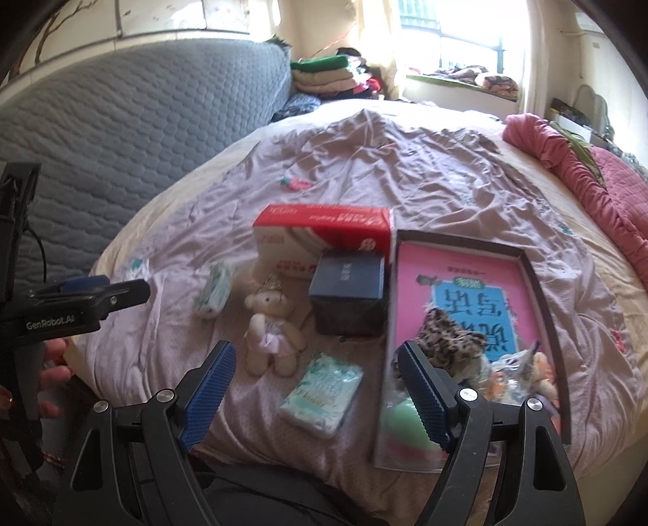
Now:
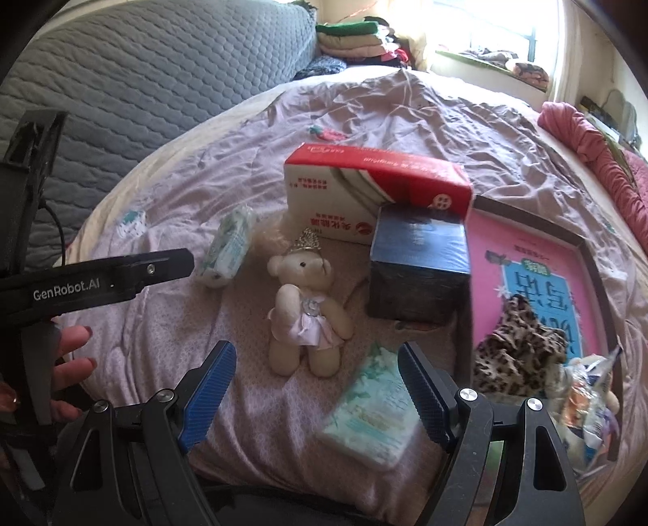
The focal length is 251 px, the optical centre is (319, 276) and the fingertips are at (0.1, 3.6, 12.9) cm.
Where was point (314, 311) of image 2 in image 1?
[276, 331]
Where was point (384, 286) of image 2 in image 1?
[323, 311]
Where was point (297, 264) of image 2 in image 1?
[264, 300]
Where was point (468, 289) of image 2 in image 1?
[387, 309]
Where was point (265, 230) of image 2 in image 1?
[242, 276]
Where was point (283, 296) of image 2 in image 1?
[254, 322]
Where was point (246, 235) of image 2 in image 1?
[229, 280]
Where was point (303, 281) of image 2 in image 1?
[268, 311]
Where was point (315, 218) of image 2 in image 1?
[279, 263]
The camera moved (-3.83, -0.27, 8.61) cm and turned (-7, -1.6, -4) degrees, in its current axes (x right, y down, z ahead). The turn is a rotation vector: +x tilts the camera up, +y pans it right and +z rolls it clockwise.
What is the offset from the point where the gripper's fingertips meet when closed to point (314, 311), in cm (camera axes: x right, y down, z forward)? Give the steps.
In image 1: (276, 331)
Lens distortion: small
With the camera's turn undone = (276, 331) rotated by (7, 1.6, 4) degrees = (281, 297)
Shift in x = 281 - 314 = -33 px
Pixels from centre = 281 - 319 = -38 px
Depth = (focal length * move right - pixels from centre * move ahead) / shift = (251 * (-3.83) - (-38) * 8.61) / (-33) = (-961.33 - (-327.18)) / (-33) = -634.15 / (-33) = 19.2 cm
Right of the camera = (x - centre x) * depth / focal length = (314 - 319) * 19.2 / 251 = -0.4 cm
Down from the camera = (y - centre y) * depth / focal length = (311 - 276) * 19.2 / 251 = 2.7 cm
From the fingertips = (right, down, depth) - fingertips = (-0.4, 2.7, 19.2) - (0.1, 3.6, 12.9) = (-0.5, -0.9, 6.3) cm
Between the fingers? no
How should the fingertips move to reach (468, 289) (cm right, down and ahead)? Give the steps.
In image 1: (387, 309)
Lens distortion: too large to triangulate
Depth by eye: about 17.1 cm
Right of the camera: about 11.7 cm
Down from the camera: about 1.0 cm
From the fingertips = (right, down, depth) - fingertips = (11.7, 1.0, 17.1) - (0.1, 3.6, 12.9) = (11.6, -2.6, 4.2) cm
Between the fingers? no
